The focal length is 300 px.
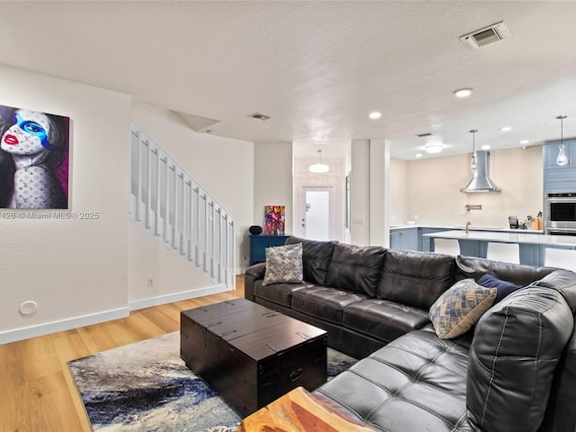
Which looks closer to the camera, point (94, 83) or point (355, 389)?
point (355, 389)

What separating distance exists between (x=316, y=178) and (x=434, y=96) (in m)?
4.56

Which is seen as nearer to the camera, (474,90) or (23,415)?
(23,415)

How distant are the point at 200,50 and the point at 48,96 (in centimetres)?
186

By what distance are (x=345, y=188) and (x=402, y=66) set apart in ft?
17.0

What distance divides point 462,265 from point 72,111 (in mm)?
4220

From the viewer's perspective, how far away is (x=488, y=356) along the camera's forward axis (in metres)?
1.15

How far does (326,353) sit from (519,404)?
1229 mm

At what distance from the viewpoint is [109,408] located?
201 cm

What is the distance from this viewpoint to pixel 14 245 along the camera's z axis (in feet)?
9.90

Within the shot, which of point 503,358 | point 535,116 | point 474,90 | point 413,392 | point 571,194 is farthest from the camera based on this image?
point 571,194

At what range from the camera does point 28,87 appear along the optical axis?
3045 mm

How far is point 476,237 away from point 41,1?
5.40 metres

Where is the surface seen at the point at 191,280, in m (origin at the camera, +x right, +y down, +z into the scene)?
(-1.47, 0.98, 4.62)

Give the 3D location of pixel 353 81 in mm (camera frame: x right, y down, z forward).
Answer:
(670, -1369, 3053)

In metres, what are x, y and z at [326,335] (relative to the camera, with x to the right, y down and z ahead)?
(0.27, 0.84, 2.12)

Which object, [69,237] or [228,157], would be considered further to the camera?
[228,157]

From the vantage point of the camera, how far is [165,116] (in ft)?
16.0

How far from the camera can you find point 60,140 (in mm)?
3202

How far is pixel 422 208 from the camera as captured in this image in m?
7.96

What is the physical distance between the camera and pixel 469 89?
322 cm

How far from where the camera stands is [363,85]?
316 centimetres

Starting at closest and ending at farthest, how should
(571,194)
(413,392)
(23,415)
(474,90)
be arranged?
(413,392), (23,415), (474,90), (571,194)
